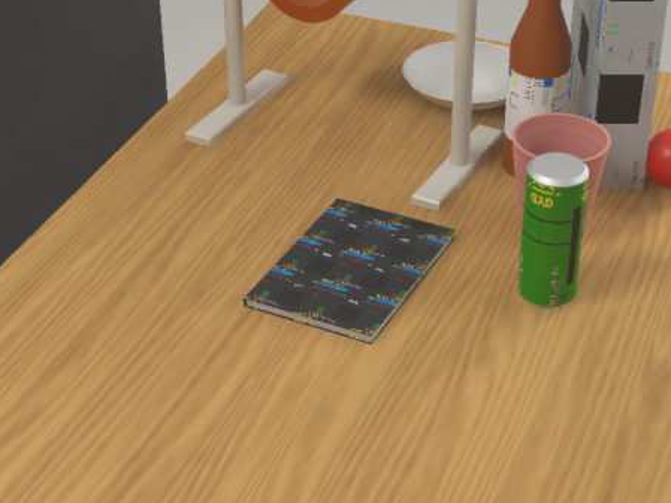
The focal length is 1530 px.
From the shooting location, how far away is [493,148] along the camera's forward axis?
5.167 feet

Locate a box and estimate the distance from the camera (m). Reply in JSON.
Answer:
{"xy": [619, 14], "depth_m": 1.407}

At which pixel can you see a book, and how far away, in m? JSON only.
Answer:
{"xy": [351, 270], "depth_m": 1.384}

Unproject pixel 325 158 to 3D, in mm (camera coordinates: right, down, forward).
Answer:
(-10, -94, 1565)

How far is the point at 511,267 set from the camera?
140.4cm

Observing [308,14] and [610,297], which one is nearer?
[610,297]

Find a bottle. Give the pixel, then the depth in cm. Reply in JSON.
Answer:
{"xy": [538, 51], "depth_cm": 145.0}

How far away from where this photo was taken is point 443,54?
1716 mm

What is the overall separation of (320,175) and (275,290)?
0.213 m

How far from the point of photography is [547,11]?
1.439 m

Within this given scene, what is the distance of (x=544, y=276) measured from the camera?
132.9cm

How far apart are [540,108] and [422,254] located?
0.657 feet

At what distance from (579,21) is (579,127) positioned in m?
0.192

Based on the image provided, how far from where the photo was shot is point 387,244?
1420 mm

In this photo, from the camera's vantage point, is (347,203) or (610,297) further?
(347,203)

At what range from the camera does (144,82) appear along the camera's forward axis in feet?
6.424

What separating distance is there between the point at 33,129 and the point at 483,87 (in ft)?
1.647

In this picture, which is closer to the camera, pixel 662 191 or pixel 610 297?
pixel 610 297

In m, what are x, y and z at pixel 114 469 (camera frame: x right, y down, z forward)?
(-0.170, 0.168, 1.184)

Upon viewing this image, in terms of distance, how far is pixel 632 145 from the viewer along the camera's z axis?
1487mm
